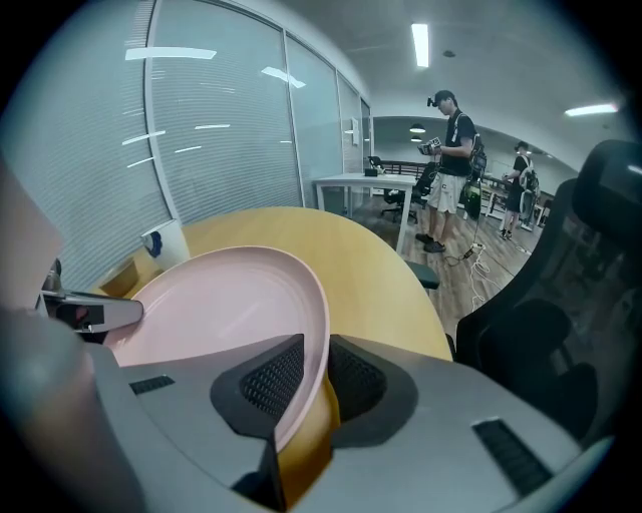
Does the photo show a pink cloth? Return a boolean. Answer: False
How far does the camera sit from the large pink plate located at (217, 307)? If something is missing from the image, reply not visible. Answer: I'd estimate 15.0 cm.
